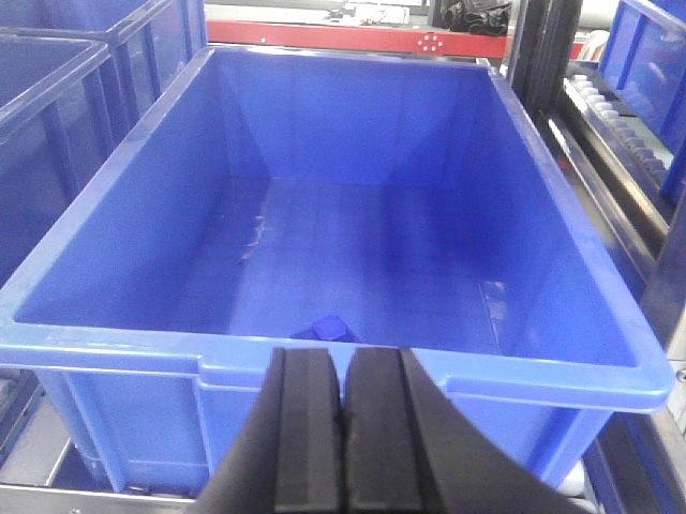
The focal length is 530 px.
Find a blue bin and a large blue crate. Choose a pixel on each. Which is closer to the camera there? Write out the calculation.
Blue bin: pixel (296, 195), depth ≈ 68.7 cm
Large blue crate: pixel (644, 59), depth ≈ 95.7 cm
Compare the depths: 68.7 < 95.7
Closer: blue bin
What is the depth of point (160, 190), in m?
0.464
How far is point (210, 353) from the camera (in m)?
0.263
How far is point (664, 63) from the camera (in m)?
0.894
